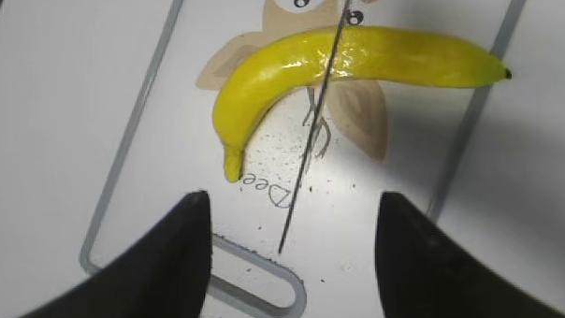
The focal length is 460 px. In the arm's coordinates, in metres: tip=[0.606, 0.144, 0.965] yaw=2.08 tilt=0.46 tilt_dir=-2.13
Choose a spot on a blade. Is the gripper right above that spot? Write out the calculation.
Blade: pixel (324, 81)
Spot straight below the gripper: (353, 167)
Offset right in the picture ≈ -0.015 m
Offset up in the picture ≈ 0.054 m
Picture right, in the arm's axes = (cos(yaw), sin(yaw)) = (cos(2.08), sin(2.08)) = (-0.487, 0.873)
Picture up, in the arm's axes = (-sin(yaw), cos(yaw)) = (-0.873, -0.487)
Move = offset right × picture right + offset up × picture up = -0.015 × (-0.487, 0.873) + 0.054 × (-0.873, -0.487) = (-0.040, -0.039) m
Target = tip + move = (0.606, 0.144) + (-0.040, -0.039) = (0.566, 0.105) m
Length of the move = √((-0.040)² + (-0.039)²) = 0.056 m
Lined up (within 0.02 m)? 0.056 ≥ 0.02, so no
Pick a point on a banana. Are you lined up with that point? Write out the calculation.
Banana: pixel (356, 58)
Spot straight below the gripper: (353, 167)
Offset right in the picture ≈ 0.005 m
Offset up in the picture ≈ 0.067 m
Picture right, in the arm's axes = (cos(yaw), sin(yaw)) = (cos(2.08), sin(2.08)) = (-0.487, 0.873)
Picture up, in the arm's axes = (-sin(yaw), cos(yaw)) = (-0.873, -0.487)
Move = offset right × picture right + offset up × picture up = 0.005 × (-0.487, 0.873) + 0.067 × (-0.873, -0.487) = (-0.061, -0.028) m
Target = tip + move = (0.606, 0.144) + (-0.061, -0.028) = (0.545, 0.116) m
Length of the move = √((-0.061)² + (-0.028)²) = 0.067 m
Lined up (within 0.02 m)? 0.067 ≥ 0.02, so no
